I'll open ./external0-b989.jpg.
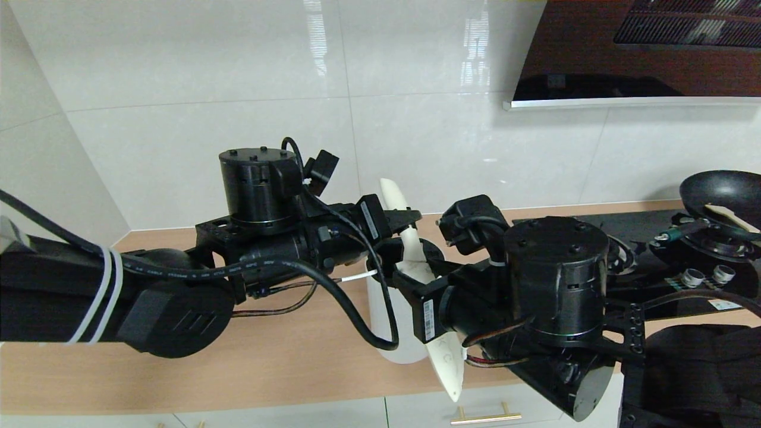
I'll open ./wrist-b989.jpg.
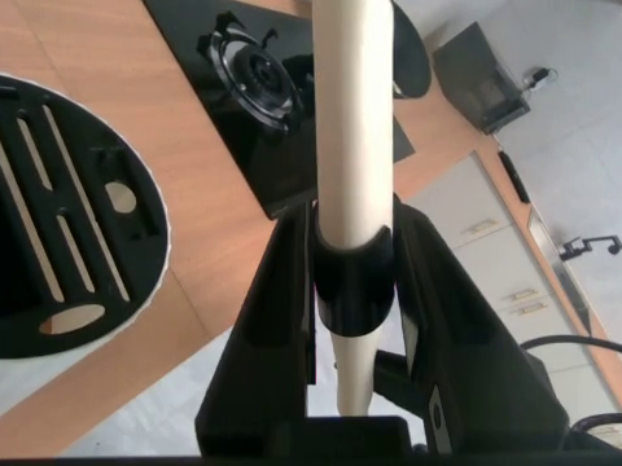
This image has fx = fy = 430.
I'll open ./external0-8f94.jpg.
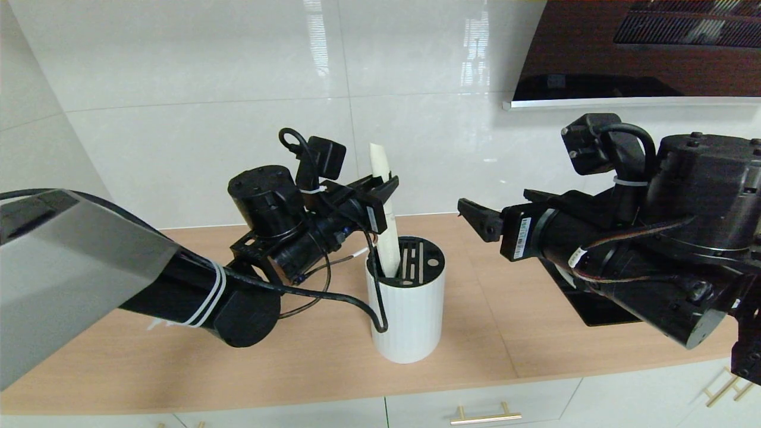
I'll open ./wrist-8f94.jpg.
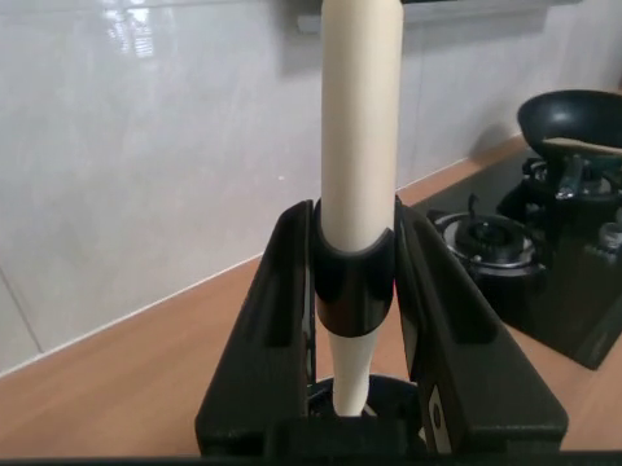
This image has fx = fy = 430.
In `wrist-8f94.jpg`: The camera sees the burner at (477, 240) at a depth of 68.9 cm.
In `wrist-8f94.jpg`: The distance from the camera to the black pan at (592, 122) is 98.5 cm.
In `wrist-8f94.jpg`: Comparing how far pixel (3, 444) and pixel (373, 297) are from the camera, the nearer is pixel (373, 297).
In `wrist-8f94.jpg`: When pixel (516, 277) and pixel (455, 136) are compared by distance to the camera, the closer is pixel (516, 277).
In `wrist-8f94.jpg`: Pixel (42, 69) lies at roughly 44.8 cm from the camera.
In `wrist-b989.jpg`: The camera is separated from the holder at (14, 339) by 16.7 cm.
